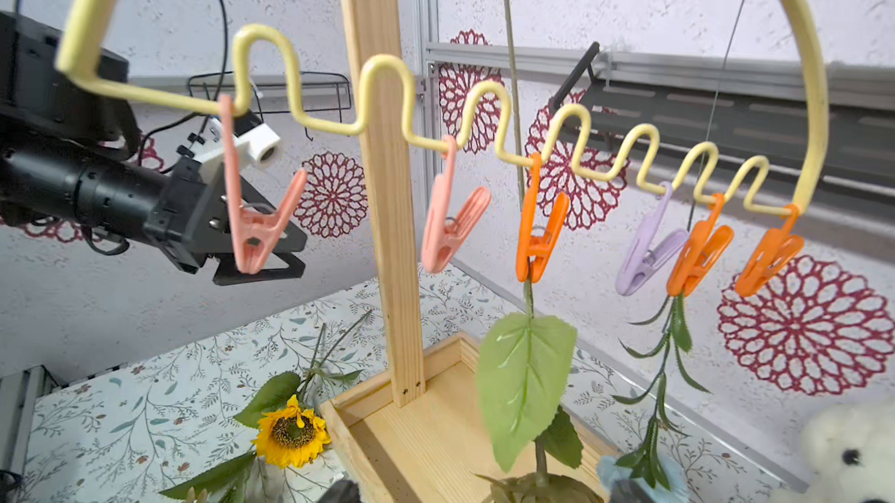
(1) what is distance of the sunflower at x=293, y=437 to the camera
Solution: Approximately 473 millimetres.
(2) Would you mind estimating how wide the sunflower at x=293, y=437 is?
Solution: Approximately 80 millimetres.
